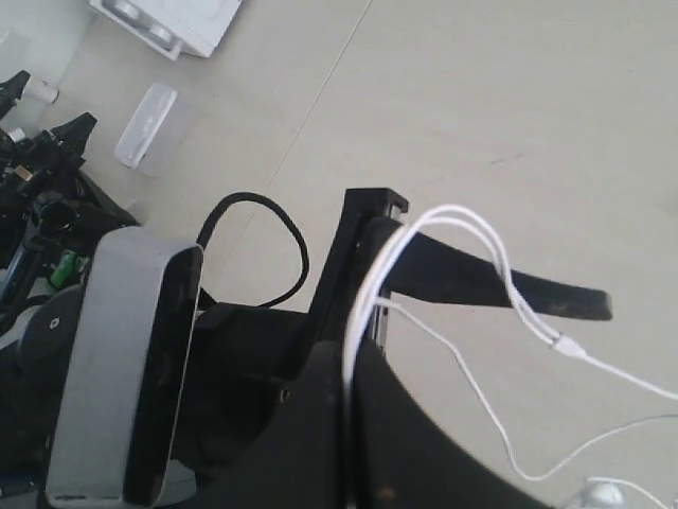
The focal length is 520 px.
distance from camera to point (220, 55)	111.7 cm.
